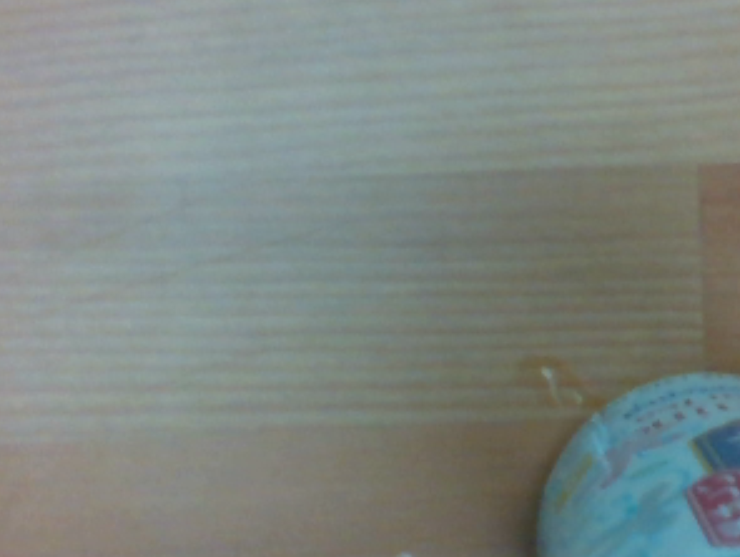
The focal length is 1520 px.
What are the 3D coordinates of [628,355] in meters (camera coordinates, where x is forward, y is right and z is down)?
(0.258, 0.044, 0.013)

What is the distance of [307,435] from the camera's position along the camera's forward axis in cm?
26.2

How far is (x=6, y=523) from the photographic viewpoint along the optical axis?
0.265 meters

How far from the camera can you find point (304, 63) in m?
0.258

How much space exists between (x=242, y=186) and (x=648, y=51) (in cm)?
7.2

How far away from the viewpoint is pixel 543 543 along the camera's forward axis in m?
0.245

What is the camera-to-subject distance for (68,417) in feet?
0.865

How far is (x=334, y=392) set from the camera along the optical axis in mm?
261

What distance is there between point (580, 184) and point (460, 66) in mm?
29

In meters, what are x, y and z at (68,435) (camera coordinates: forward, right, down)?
(0.264, -0.050, 0.026)

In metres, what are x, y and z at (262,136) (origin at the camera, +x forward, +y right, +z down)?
(0.259, -0.018, -0.024)

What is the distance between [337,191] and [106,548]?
0.236 ft

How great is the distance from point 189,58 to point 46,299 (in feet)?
0.154

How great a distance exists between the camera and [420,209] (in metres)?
0.258

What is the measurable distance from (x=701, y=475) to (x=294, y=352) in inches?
3.65

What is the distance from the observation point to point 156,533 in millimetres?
264

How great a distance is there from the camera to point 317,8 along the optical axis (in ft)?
0.845

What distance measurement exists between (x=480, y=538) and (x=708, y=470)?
3.11 inches
